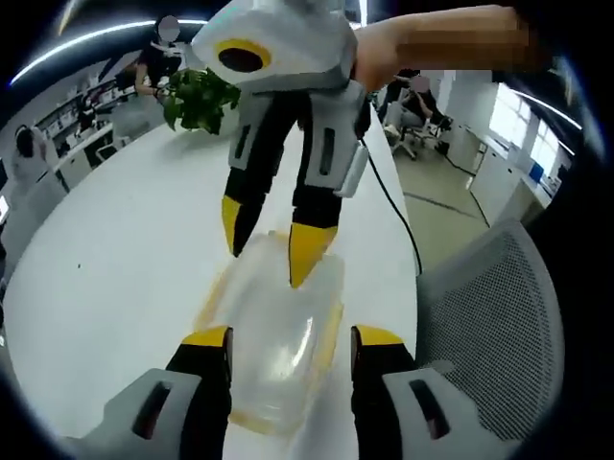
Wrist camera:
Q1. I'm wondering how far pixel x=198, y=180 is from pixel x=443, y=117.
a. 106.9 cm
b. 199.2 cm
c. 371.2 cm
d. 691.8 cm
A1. c

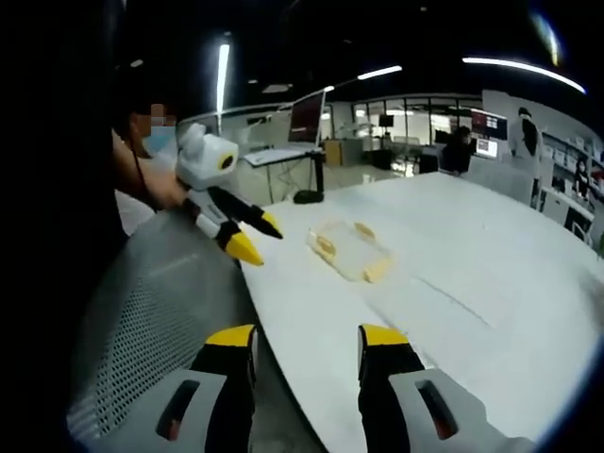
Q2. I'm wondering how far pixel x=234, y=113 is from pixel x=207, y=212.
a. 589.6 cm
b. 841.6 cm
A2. a

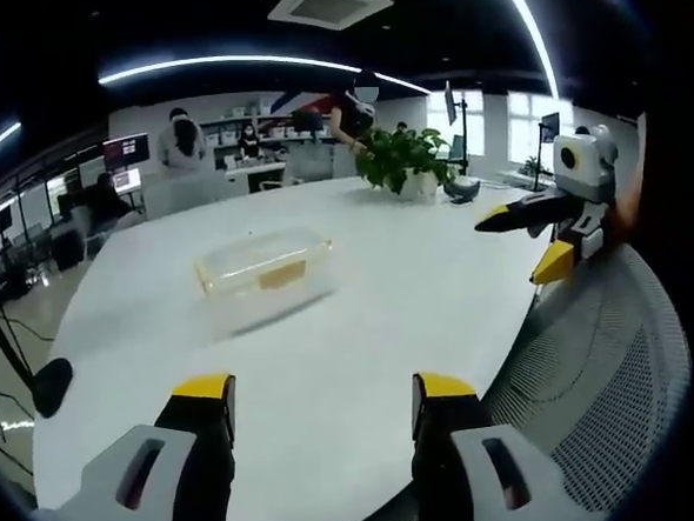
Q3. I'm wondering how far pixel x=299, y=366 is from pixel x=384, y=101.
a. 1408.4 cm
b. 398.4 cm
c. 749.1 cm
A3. c

